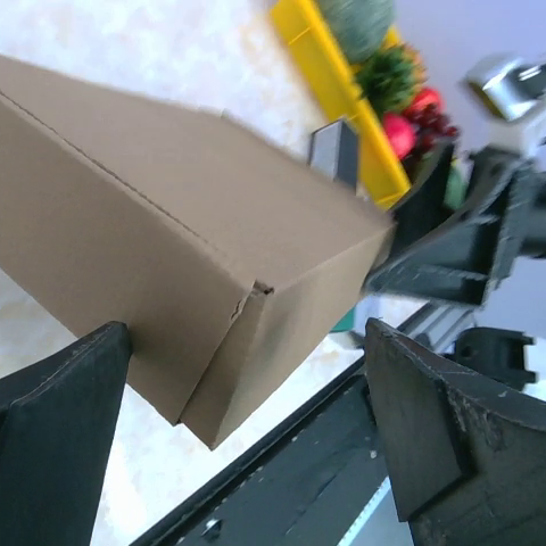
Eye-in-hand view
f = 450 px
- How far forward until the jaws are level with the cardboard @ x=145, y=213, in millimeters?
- 19 mm
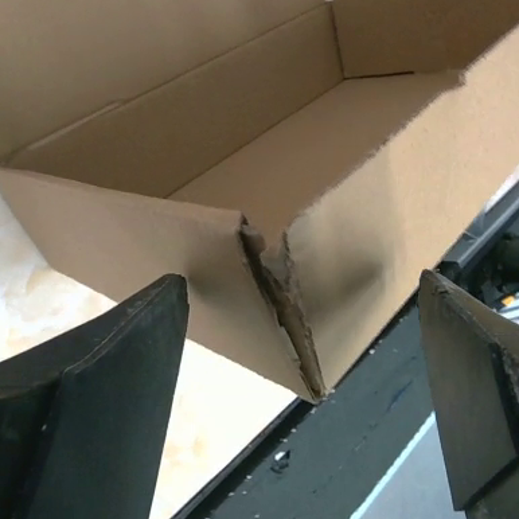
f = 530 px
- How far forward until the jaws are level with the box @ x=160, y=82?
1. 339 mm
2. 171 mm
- 2. 171 mm
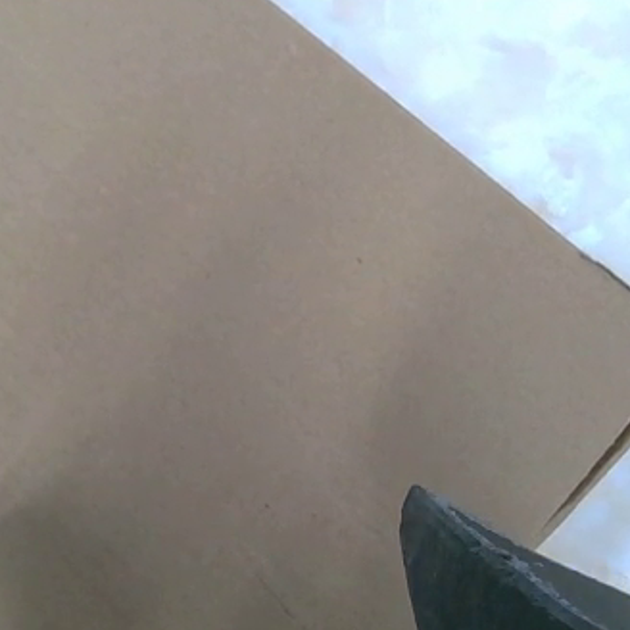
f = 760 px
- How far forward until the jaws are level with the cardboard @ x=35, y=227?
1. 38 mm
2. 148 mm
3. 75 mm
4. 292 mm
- 3. 75 mm
